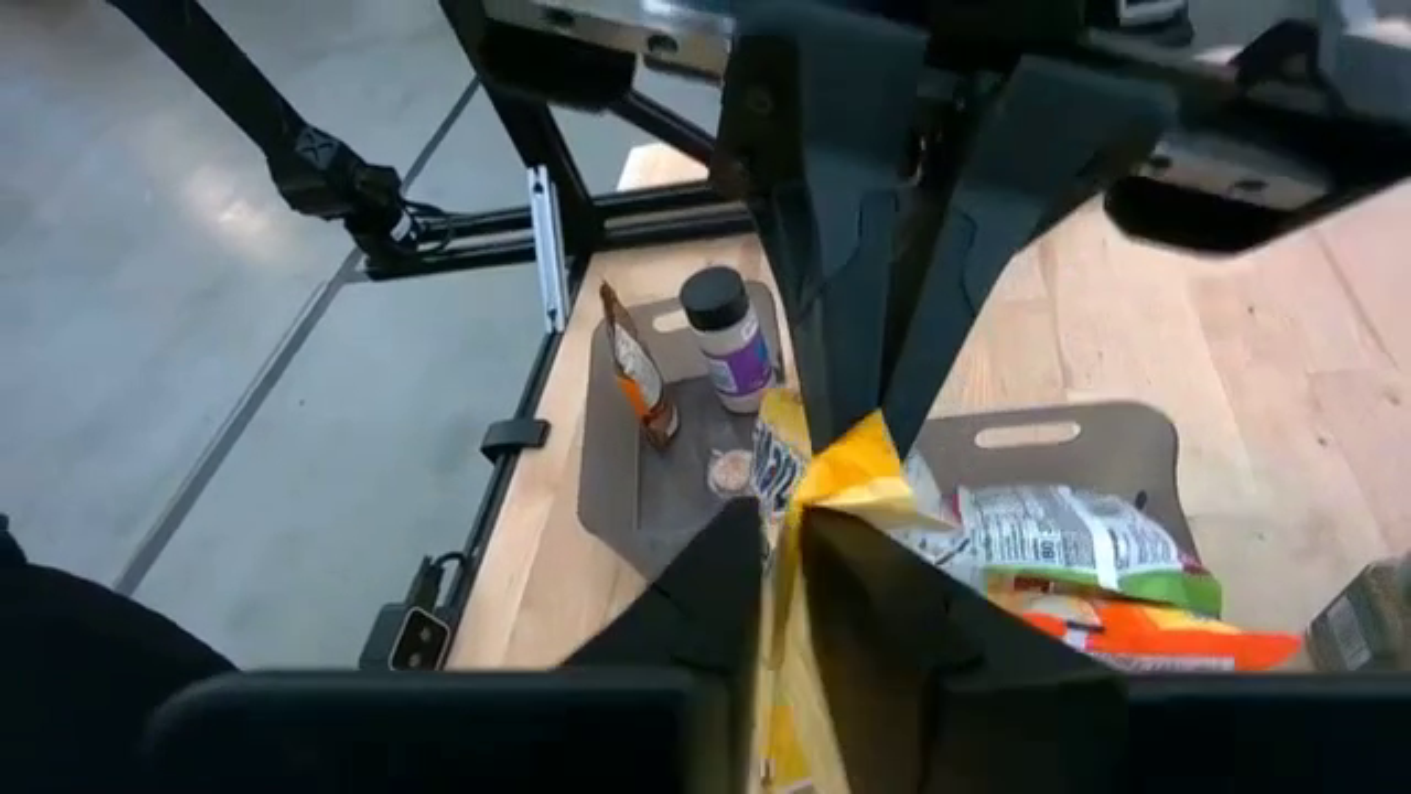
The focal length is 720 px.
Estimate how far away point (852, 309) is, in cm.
12.4
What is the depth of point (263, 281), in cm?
265.5
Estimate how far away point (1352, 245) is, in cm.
49.9
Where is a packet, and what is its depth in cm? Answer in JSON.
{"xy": [633, 365], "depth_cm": 49.7}
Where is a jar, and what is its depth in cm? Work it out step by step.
Position in the image: (717, 307)
Opposite edges: (702, 350), (759, 328)
Apparent span = √((759 − 702)² + (350 − 328)²) = 61 px
Actual span ≈ 4.3 cm
Depth = focal length × actual span ÷ apparent span = 720 × 4.3 ÷ 61 = 50.8 cm
